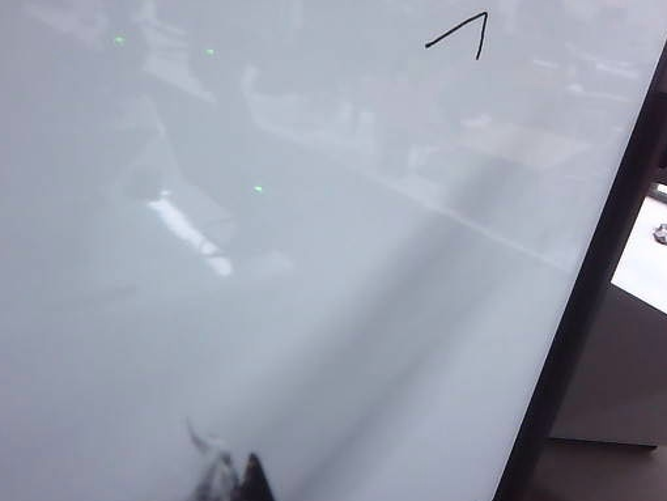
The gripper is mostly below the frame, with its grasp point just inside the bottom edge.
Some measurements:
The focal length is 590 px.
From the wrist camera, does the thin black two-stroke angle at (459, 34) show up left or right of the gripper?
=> Right.
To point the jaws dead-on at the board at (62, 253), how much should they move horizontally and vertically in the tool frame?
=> Left 9.9 cm, down 5.9 cm.
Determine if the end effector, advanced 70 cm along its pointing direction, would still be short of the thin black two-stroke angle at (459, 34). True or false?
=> False.
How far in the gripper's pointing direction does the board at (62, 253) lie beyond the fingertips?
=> ~17.1 cm.
